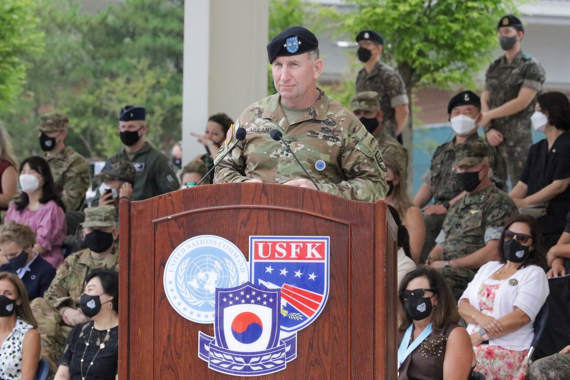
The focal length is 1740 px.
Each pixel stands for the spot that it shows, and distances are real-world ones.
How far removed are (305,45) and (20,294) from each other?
5031mm

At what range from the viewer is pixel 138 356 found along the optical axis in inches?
188

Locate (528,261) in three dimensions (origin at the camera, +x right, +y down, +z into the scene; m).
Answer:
(1.35, 0.40, 9.67)

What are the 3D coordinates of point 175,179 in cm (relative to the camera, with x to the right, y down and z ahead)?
(-87, -8, 1389)

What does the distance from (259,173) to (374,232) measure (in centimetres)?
122

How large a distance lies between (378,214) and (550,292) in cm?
553

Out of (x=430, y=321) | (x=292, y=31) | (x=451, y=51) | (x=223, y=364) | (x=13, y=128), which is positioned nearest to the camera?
(x=223, y=364)

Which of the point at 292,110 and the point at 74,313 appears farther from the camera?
the point at 74,313

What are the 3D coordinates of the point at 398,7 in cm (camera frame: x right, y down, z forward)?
(177, -285, 2712)

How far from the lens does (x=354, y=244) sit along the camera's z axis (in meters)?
4.67

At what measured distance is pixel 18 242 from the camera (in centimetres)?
1205

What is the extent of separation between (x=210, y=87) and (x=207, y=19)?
587mm

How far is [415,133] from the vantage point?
122ft

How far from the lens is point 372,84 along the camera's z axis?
625 inches

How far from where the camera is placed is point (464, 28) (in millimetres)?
27906

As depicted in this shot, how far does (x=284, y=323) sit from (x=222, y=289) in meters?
0.19

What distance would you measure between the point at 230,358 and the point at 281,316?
0.18 m

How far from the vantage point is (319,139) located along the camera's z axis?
225 inches

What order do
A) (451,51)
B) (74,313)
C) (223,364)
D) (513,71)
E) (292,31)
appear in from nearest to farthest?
(223,364) → (292,31) → (74,313) → (513,71) → (451,51)

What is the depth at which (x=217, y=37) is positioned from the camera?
1452 cm

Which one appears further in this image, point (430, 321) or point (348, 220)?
point (430, 321)

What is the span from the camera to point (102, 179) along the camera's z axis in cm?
1334

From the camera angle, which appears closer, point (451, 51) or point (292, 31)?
point (292, 31)
